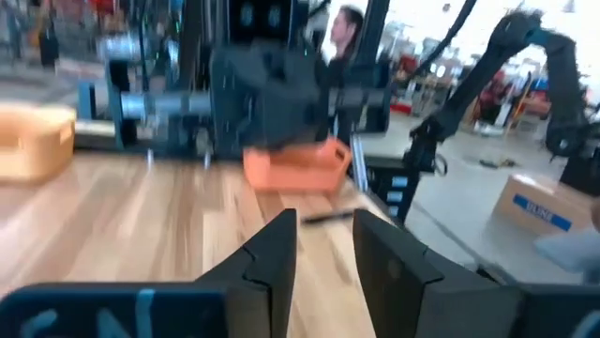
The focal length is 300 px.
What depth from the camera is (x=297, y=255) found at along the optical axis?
0.400m

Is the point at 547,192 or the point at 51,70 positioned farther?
the point at 51,70

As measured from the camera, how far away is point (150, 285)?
1.38 inches

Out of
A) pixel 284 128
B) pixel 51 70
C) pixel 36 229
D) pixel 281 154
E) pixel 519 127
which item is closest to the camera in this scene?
pixel 284 128

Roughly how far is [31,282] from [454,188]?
11.252 feet

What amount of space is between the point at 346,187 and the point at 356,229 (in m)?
0.548

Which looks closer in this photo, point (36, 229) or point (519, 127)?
point (36, 229)

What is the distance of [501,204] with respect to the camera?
8.966 feet

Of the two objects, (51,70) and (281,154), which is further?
(51,70)

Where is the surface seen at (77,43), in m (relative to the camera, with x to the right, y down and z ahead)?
(-3.164, -1.801, 4.232)

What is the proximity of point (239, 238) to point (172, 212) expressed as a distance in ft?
0.369

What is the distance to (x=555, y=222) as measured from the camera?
2.310m

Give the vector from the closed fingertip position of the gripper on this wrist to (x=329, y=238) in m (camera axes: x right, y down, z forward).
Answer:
(0.031, 0.080, 0.341)

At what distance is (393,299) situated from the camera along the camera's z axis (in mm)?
72

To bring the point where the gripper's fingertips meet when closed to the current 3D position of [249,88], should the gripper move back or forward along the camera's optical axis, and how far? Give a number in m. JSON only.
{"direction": "forward", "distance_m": 0.069}

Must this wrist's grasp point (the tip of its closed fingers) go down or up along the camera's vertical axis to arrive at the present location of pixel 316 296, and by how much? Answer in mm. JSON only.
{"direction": "down", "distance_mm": 120}

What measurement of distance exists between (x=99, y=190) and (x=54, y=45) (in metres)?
5.139

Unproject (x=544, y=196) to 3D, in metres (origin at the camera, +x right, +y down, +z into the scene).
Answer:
(1.934, 0.200, 2.398)

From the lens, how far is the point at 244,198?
0.517 meters

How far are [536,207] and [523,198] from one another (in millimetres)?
121

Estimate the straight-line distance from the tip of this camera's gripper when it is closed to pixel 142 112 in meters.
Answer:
0.131

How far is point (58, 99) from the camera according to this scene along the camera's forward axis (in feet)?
10.225

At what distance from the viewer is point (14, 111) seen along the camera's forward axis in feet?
1.619

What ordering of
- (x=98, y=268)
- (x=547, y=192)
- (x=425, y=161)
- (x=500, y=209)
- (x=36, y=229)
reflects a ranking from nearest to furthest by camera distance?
1. (x=98, y=268)
2. (x=36, y=229)
3. (x=425, y=161)
4. (x=547, y=192)
5. (x=500, y=209)

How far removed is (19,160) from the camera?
16.49 inches

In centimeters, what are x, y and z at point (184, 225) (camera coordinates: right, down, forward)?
(-16.2, 7.4, 41.6)

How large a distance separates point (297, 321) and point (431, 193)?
291.0 cm
